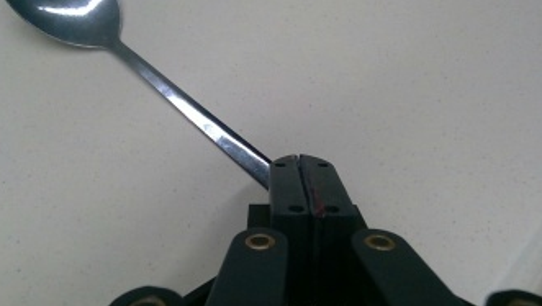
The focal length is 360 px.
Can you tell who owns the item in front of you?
No, the photo can't show that.
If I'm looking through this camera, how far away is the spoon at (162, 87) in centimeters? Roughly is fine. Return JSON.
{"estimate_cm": 13}
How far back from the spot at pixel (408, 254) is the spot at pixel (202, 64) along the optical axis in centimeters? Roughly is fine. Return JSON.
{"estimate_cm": 7}
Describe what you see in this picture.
A shiny metal spoon lies across a pale speckled surface, with its handle reaching the black fingers of my gripper.
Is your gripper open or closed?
My gripper looks closed, with its two fingers together.
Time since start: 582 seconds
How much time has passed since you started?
It has been 582 seconds since I started.
